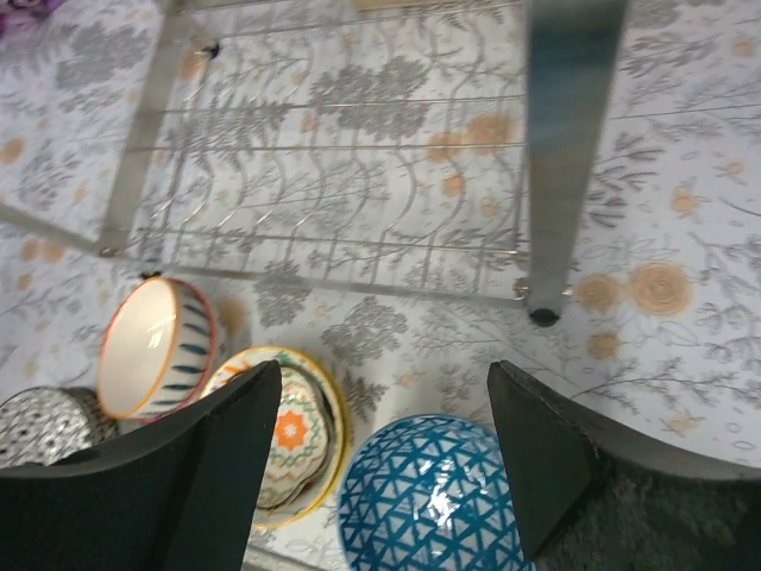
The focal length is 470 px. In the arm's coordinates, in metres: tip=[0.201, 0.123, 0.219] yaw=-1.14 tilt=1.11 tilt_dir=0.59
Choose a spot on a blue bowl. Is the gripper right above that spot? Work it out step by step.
Blue bowl: at (426, 499)
Spot straight below the gripper: (474, 372)
Error right in the picture ≈ -0.027 m
Error up in the picture ≈ -0.081 m
Picture right, in the arm's axes = (cos(yaw), sin(yaw)) = (cos(-1.14), sin(-1.14)) = (0.418, -0.909)
Picture up, in the arm's axes = (-sin(yaw), cos(yaw)) = (0.909, 0.418)
Move = error right × picture right + error up × picture up = -0.027 × (0.418, -0.909) + (-0.081) × (0.909, 0.418) = (-0.085, -0.009) m
New position = tip + move = (0.201, 0.123) + (-0.085, -0.009) = (0.116, 0.114) m
Distance to move = √((-0.085)² + (-0.009)²) = 0.085 m
Lined up (within 0.02 m)? 0.085 ≥ 0.02, so no
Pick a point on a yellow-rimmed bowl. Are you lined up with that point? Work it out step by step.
Yellow-rimmed bowl: at (324, 484)
Spot straight below the gripper: (474, 372)
Error right in the picture ≈ -0.089 m
Error up in the picture ≈ -0.072 m
Picture right, in the arm's axes = (cos(yaw), sin(yaw)) = (cos(-1.14), sin(-1.14)) = (0.418, -0.909)
Picture up, in the arm's axes = (-sin(yaw), cos(yaw)) = (0.909, 0.418)
Move = error right × picture right + error up × picture up = -0.089 × (0.418, -0.909) + (-0.072) × (0.909, 0.418) = (-0.103, 0.051) m
New position = tip + move = (0.201, 0.123) + (-0.103, 0.051) = (0.098, 0.174) m
Distance to move = √((-0.103)² + 0.051²) = 0.115 m
Lined up (within 0.02 m)? 0.115 ≥ 0.02, so no
